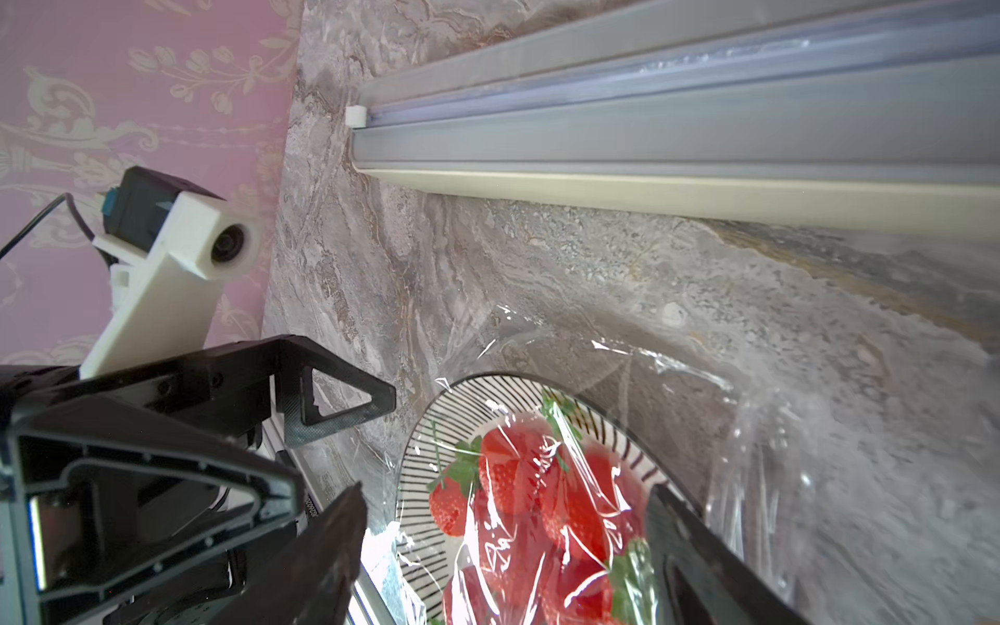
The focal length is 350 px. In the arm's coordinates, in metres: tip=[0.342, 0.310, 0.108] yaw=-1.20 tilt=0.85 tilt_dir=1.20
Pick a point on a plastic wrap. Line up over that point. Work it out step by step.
Plastic wrap: at (725, 432)
Spot straight below the gripper: (593, 454)
Gap right in the picture ≈ 0.038 m
Gap up in the picture ≈ 0.007 m
Picture right, in the arm's axes = (cos(yaw), sin(yaw)) = (cos(-1.20), sin(-1.20)) = (0.362, -0.932)
Picture up, in the arm's axes = (-sin(yaw), cos(yaw)) = (0.932, 0.362)
Move = gap right × picture right + gap up × picture up = 0.038 × (0.362, -0.932) + 0.007 × (0.932, 0.362) = (0.020, -0.033) m
Goal = tip + move = (0.342, 0.310) + (0.020, -0.033) = (0.362, 0.277) m
Length of the move = √(0.020² + (-0.033)²) = 0.039 m
Already lined up (within 0.02 m)? 0.039 ≥ 0.02, so no
